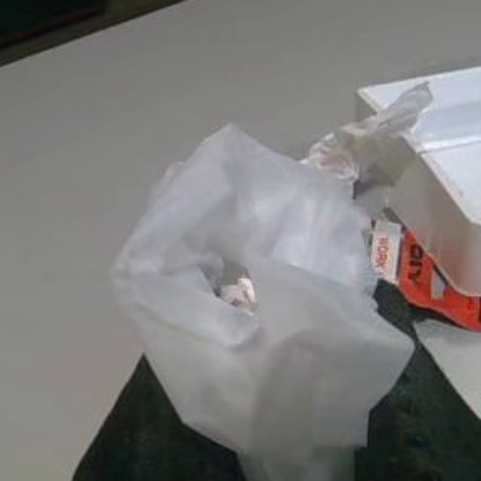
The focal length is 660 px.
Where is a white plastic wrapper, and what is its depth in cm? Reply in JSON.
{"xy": [279, 374], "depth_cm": 6.2}
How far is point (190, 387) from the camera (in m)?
0.07
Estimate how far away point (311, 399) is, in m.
0.06
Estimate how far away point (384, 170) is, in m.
0.30
